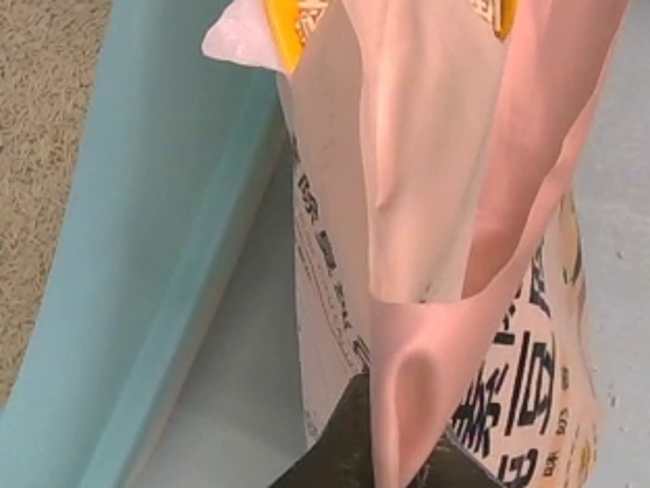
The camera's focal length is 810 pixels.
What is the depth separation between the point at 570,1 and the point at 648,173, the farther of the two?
I'd say 28.3 centimetres.
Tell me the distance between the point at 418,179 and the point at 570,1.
About 3.1 centimetres.
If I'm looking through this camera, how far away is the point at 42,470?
Roughly 30.5 centimetres.
